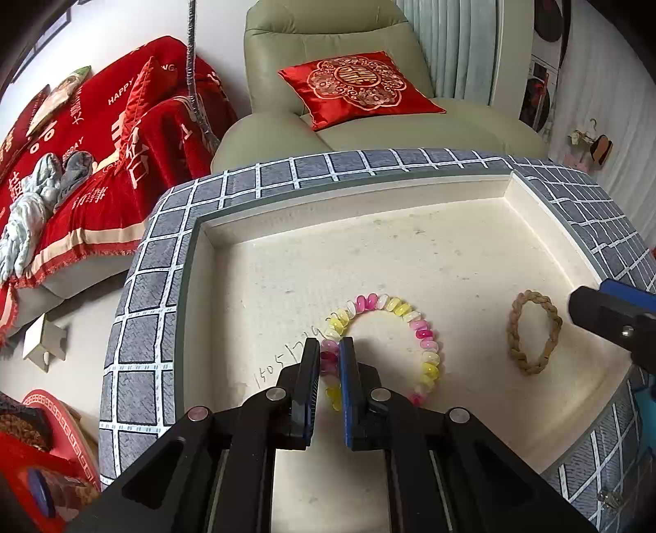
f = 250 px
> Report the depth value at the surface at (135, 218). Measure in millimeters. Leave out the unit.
569
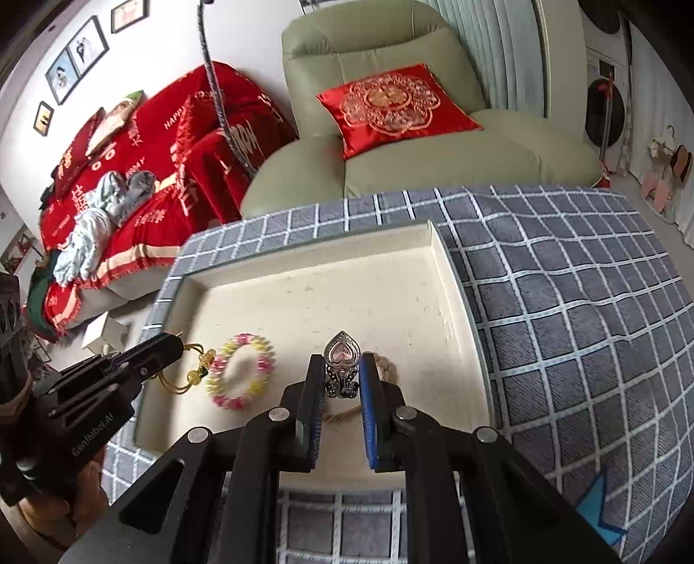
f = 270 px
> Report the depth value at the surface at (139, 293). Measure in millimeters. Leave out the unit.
1102
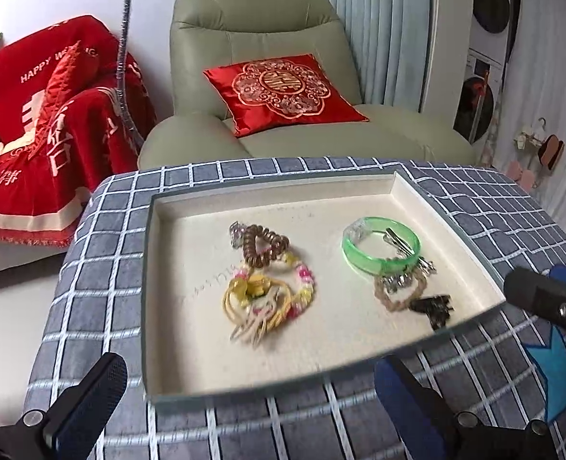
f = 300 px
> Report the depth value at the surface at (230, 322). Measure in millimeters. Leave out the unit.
206
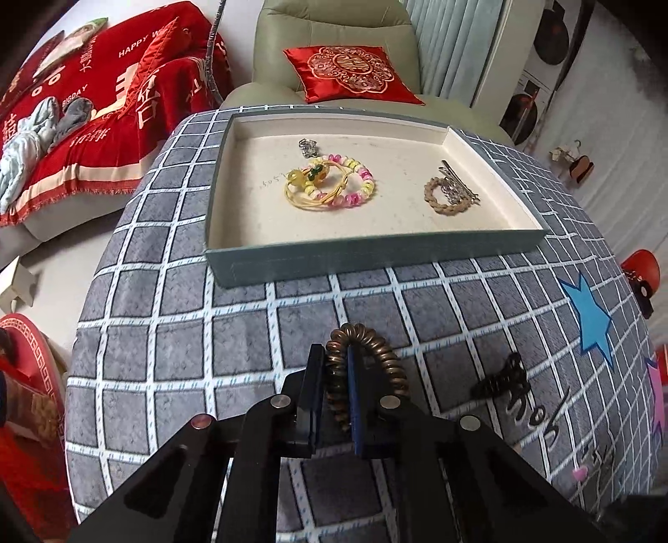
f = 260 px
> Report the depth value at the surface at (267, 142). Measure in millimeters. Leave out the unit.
247
